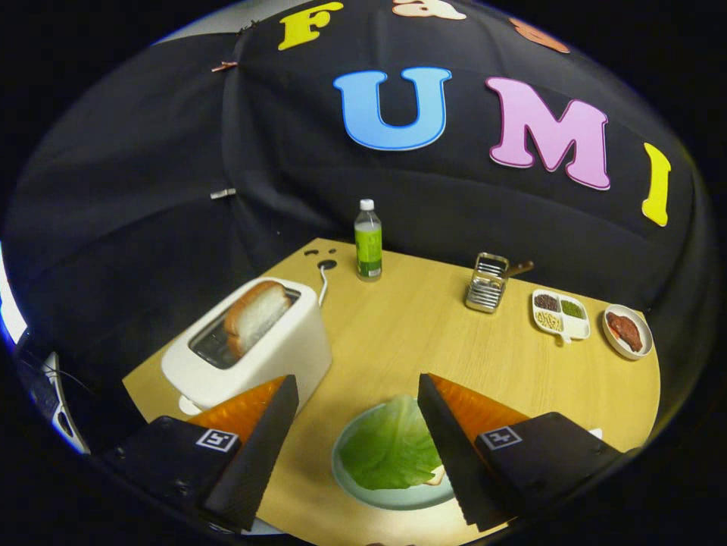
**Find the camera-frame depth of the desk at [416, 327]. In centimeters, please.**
approx. 47.8 centimeters

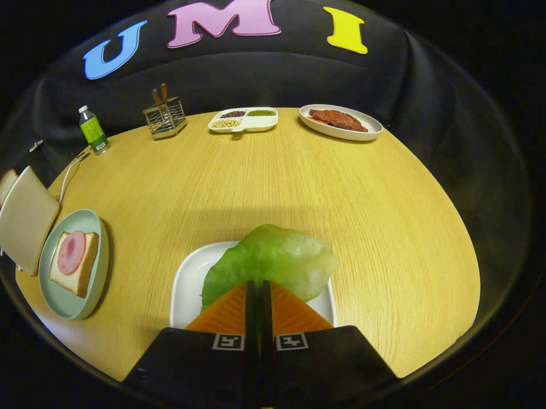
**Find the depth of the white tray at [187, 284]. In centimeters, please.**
approx. 14.6 centimeters

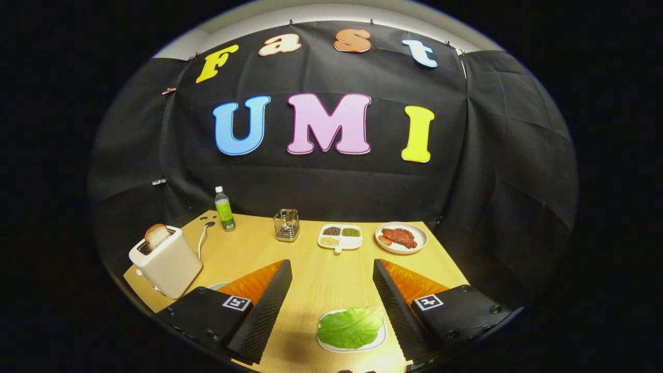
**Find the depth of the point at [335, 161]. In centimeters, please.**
approx. 74.9 centimeters

